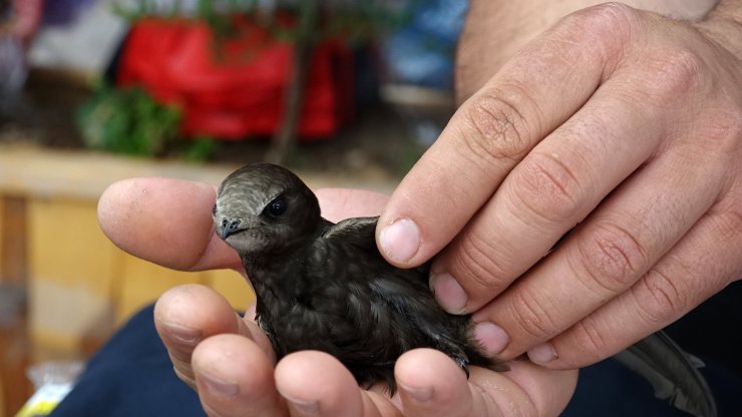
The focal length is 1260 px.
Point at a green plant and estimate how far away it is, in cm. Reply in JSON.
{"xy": [127, 121], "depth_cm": 173.4}
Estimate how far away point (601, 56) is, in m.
0.787
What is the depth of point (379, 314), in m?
0.832
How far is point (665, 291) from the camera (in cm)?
79.6
